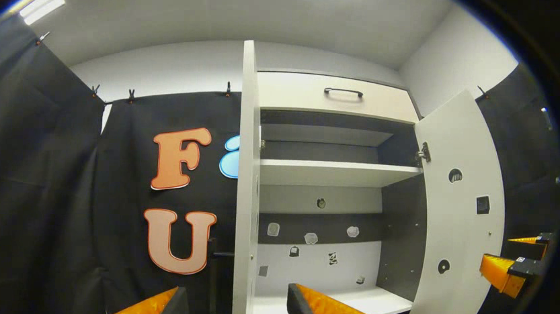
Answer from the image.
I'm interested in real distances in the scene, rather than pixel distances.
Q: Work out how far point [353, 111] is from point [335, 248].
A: About 516 mm apart.
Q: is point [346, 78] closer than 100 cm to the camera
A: yes
